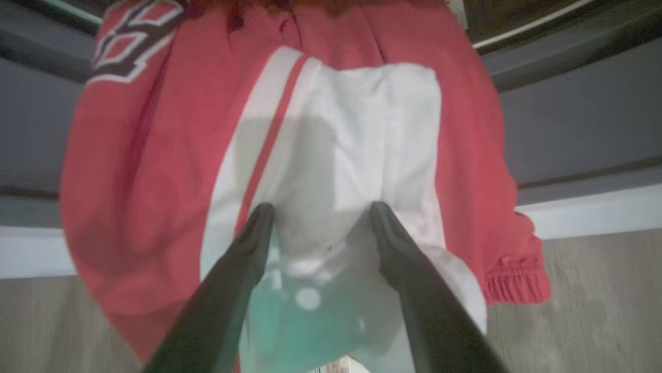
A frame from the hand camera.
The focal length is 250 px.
estimated depth of the spot at pixel x=538, y=332 (mm):
463
the spot at pixel x=70, y=353 distance to camera (mm):
365
the spot at pixel x=552, y=345 distance from lens (mm):
461
measured depth of the spot at pixel x=500, y=339 (mm):
448
